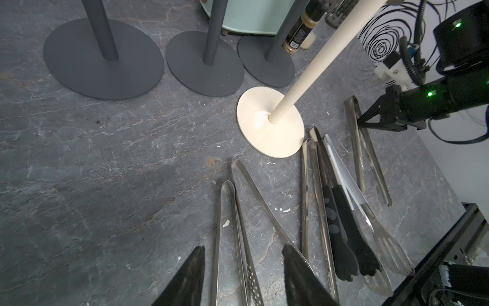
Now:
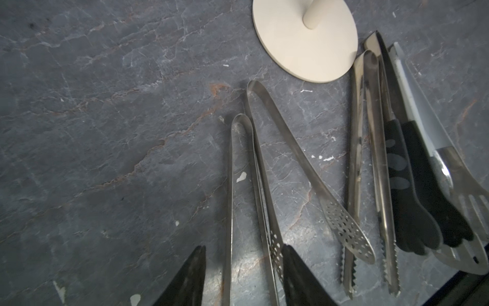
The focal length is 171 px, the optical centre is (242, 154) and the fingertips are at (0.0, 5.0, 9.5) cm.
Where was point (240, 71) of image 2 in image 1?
[227, 150]
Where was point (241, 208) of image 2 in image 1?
[225, 247]
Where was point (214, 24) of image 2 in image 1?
[212, 120]
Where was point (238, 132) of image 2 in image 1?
[224, 191]
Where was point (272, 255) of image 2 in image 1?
[247, 283]
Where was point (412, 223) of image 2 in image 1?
[343, 258]
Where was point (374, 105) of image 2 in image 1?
[316, 173]
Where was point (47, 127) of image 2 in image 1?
[98, 187]
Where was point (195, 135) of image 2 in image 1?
[196, 193]
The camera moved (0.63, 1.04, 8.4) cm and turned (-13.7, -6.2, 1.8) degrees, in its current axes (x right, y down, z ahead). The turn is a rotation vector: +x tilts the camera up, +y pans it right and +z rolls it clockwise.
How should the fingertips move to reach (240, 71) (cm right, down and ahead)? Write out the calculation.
Match in image 1: (227, 150)
Lens distortion: small, but non-square pixels can throw off triangulation
Depth ≈ 17.5 cm
Right of the camera ≈ -0.3 cm
Down from the camera ≈ -8.0 cm
From the fingertips = (right, down, depth) - fingertips = (-0.3, -8.0, 17.5) - (0.0, 5.0, 9.5) = (-0.3, -13.0, 8.0) cm
Between the fingers? no
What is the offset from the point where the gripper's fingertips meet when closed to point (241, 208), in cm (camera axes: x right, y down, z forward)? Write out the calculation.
Match in image 1: (225, 247)
Lens distortion: small
Corrected for the turn = (225, 247) rotated by (13.7, 6.2, -1.8) degrees = (246, 199)
Disparity in y = 199 - 208 = -9 px, too small to triangulate
Depth ≈ 15.3 cm
Right of the camera ≈ -0.1 cm
Down from the camera ≈ 4.5 cm
From the fingertips = (right, down, depth) - fingertips = (-0.1, 4.5, 15.3) - (0.0, 5.0, 9.5) = (-0.1, -0.5, 5.8) cm
Between the fingers? no
